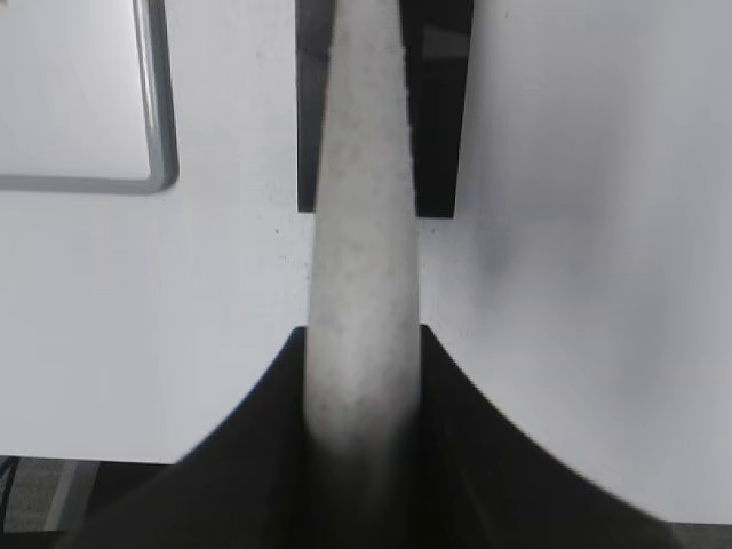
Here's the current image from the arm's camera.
the spot at pixel [615, 462] camera range - 341 millimeters.
the black stand seen at [440, 114] distance from lens - 266 millimeters.
the spot at pixel [309, 216] depth estimate - 291 millimeters.
the white knife handle seen at [364, 172] distance to camera - 91 millimeters.
distance from camera to the spot at pixel [588, 399] - 326 millimeters.
